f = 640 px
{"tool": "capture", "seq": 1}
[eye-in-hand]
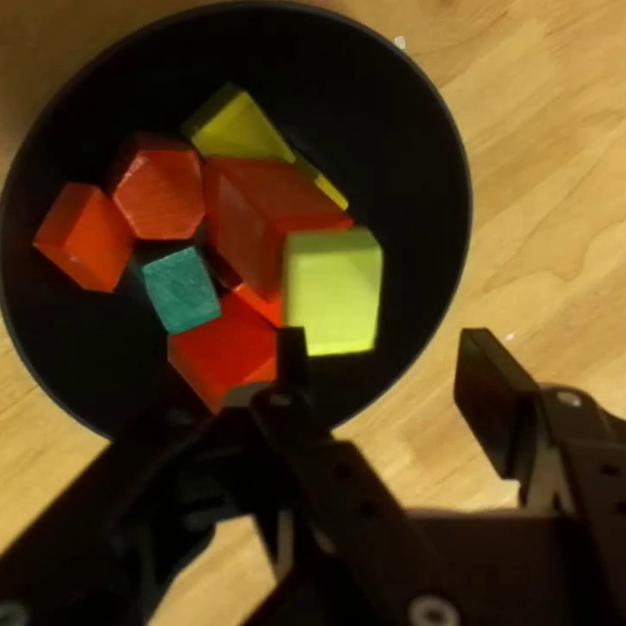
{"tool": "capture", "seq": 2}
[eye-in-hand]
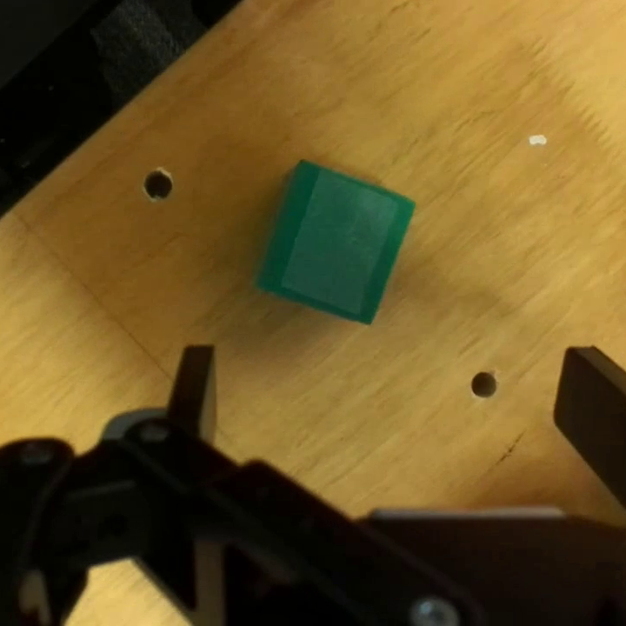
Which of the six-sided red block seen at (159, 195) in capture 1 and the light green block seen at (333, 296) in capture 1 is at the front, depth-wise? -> Looks like the light green block.
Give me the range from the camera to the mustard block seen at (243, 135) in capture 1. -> Maybe 24.1 centimetres.
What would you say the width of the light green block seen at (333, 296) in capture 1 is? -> My estimate is 3.1 centimetres.
